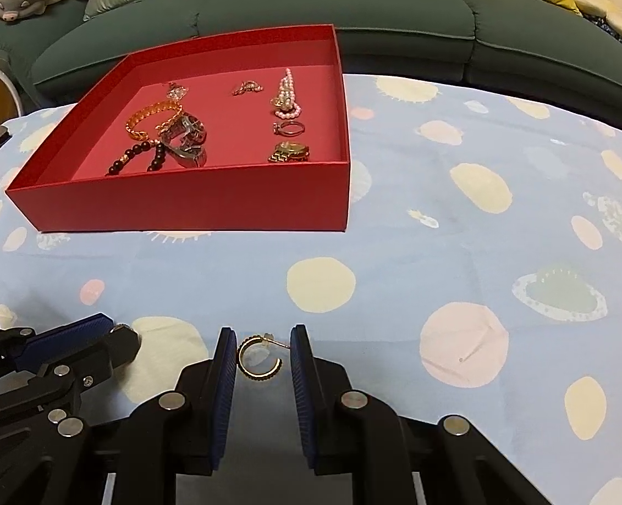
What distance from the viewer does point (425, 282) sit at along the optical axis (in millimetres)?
168

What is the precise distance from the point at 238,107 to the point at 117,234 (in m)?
0.159

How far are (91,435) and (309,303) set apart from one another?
4.68 inches

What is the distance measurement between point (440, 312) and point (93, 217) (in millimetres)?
215

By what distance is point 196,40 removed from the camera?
0.980ft

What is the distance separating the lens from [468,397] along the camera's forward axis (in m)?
0.132

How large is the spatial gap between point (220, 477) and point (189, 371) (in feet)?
0.208

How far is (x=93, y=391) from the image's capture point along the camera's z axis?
0.137 m

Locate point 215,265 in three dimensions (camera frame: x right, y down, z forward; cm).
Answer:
(-5.2, 0.7, 18.1)

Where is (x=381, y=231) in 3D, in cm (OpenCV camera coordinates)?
(4.0, -1.2, 19.0)

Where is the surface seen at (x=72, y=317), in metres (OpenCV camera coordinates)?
(-0.141, 0.040, 0.163)

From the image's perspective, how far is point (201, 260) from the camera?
0.183 metres

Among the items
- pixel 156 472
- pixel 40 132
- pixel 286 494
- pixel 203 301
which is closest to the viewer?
pixel 156 472

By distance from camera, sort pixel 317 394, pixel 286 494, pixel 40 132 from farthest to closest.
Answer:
pixel 40 132 > pixel 286 494 > pixel 317 394

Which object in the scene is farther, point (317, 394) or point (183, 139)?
point (183, 139)

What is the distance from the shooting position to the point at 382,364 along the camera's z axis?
0.145m

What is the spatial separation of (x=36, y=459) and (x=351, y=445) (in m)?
0.073

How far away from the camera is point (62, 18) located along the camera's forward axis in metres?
0.817

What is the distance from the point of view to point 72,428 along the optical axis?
57 mm

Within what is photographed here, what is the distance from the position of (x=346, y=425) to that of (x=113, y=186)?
168 millimetres

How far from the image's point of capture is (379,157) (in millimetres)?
228

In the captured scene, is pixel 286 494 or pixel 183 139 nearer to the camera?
pixel 286 494

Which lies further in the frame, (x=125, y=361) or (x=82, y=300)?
(x=82, y=300)
